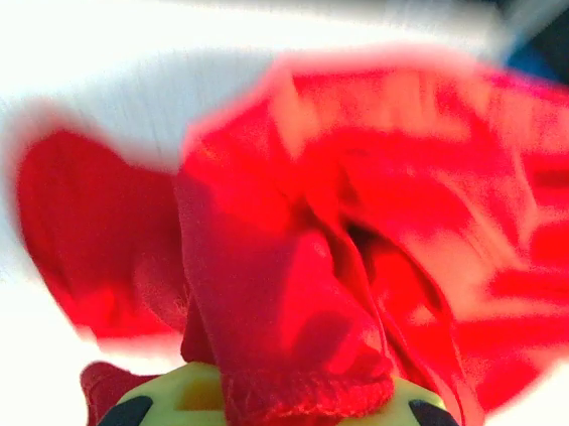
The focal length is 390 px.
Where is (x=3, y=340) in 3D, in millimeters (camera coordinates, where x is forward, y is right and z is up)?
(237, -175, -80)

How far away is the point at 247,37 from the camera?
1.400 feet

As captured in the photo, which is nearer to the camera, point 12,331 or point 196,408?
point 196,408

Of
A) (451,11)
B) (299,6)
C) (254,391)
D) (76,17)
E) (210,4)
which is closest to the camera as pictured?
(254,391)

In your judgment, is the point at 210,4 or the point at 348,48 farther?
the point at 348,48

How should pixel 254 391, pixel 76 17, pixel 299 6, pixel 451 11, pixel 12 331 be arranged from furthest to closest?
1. pixel 451 11
2. pixel 299 6
3. pixel 76 17
4. pixel 12 331
5. pixel 254 391

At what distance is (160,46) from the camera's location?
0.376m

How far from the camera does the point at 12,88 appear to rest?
0.302 m

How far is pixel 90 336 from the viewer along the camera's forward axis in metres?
0.256

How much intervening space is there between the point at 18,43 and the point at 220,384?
0.369 metres

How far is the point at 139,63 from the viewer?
358mm

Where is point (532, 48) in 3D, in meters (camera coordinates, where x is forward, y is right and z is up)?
(0.684, 0.429, 0.285)

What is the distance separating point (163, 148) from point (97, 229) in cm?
9.3

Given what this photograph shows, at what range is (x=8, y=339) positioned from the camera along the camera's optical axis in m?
0.238

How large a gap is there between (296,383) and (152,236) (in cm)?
23.5

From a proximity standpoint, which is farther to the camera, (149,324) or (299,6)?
(299,6)

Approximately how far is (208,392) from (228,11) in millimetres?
445

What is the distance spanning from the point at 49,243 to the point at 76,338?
6.9cm

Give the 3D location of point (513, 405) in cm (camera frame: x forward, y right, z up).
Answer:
(36.3, 21.0, -17.7)

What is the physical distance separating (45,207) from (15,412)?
0.432 ft

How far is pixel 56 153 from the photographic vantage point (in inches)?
11.51

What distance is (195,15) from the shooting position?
1.345 ft

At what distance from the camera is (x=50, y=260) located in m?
0.264
